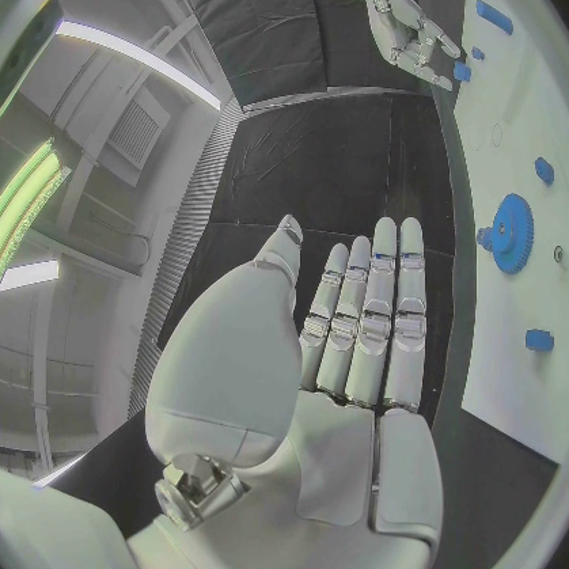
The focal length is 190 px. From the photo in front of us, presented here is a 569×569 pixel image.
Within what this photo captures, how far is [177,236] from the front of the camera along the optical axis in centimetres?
127.3

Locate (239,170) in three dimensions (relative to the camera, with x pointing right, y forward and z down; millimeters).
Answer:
(-292, 1105, -605)

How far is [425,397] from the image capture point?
48.3 cm

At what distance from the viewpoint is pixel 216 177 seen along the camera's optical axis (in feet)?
3.962

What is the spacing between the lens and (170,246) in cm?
129.2

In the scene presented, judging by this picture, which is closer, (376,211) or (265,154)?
(376,211)

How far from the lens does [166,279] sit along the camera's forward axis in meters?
1.223

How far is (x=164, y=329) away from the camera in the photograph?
105.1cm

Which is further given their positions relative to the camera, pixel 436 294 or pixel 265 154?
pixel 265 154

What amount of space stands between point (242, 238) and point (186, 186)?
0.902 meters

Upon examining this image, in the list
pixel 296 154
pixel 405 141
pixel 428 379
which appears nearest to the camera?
pixel 428 379

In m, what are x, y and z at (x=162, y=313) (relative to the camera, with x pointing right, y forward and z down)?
(-0.889, 1.156, 0.168)

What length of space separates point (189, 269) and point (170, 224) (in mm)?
557

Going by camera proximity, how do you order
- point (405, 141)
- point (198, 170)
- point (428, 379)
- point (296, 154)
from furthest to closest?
1. point (198, 170)
2. point (296, 154)
3. point (405, 141)
4. point (428, 379)

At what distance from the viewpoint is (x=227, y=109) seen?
1455 mm

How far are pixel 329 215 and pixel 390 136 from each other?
0.482m

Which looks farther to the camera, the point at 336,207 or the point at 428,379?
the point at 336,207

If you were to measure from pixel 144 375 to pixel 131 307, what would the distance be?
1.904ft

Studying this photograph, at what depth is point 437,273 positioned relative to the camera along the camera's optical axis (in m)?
0.554

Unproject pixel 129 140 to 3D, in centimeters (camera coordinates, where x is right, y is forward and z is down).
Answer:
(-162.9, 129.5, -123.1)

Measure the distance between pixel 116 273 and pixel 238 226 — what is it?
1.475m

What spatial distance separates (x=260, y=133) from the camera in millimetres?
1115

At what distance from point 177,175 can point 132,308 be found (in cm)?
111.0
